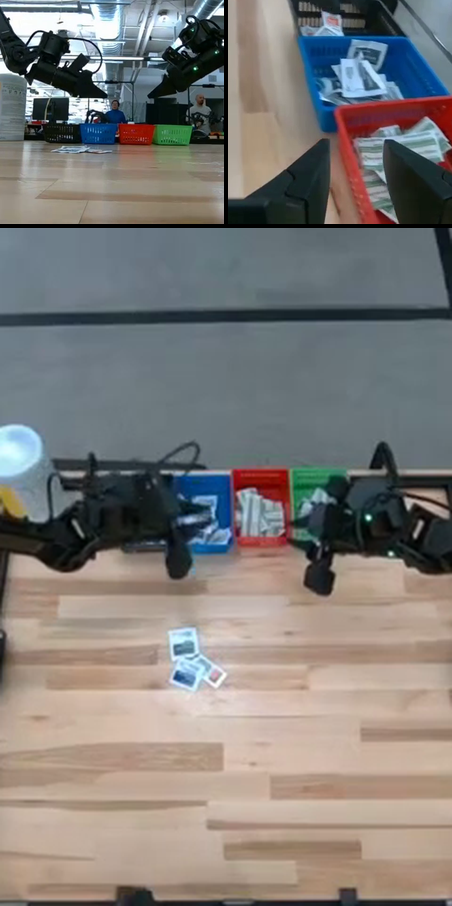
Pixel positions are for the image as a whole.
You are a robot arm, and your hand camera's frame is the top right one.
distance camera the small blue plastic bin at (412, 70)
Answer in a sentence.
From where the picture was taken, the small blue plastic bin at (412, 70) is about 31.7 cm away.
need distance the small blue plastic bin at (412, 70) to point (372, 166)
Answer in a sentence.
A straight line from the small blue plastic bin at (412, 70) to point (372, 166) would be 14.9 cm long.
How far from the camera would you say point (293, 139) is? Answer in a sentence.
Relative to the camera, point (293, 139) sits at a depth of 26.1 cm.
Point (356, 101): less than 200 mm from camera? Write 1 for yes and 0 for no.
0
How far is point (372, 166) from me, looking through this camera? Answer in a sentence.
Relative to the camera, point (372, 166) sits at a depth of 23.4 cm.
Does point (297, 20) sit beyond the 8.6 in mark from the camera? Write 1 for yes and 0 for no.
1
